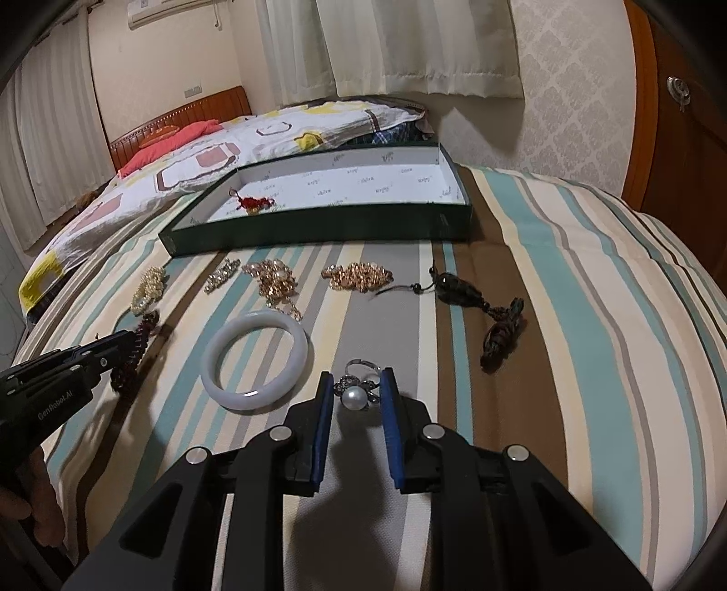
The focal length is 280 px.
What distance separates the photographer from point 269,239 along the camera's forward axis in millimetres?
247

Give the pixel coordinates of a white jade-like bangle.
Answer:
[255, 359]

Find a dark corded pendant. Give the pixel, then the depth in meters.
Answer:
(477, 305), 0.166 meters

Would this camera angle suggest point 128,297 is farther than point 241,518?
Yes

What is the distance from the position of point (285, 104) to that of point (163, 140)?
1101 mm

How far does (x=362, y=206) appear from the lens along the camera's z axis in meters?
0.21

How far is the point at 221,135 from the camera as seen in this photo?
0.98 m

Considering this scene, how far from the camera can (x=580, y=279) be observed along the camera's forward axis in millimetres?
168

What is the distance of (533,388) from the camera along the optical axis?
120mm

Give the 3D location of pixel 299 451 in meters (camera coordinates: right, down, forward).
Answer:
(-0.015, 0.039, 0.070)

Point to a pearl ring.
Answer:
(356,398)

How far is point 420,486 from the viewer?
2.38 inches

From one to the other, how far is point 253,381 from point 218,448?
0.147ft

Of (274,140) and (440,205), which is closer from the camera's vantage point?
(440,205)

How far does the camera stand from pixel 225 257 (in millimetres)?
254

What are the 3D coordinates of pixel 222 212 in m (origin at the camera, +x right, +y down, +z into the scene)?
(-0.184, -0.140, 0.342)

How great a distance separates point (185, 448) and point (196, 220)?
0.31m

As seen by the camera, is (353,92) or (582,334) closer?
(582,334)

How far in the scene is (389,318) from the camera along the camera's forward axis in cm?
17.1

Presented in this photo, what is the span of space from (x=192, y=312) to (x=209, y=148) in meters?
0.79
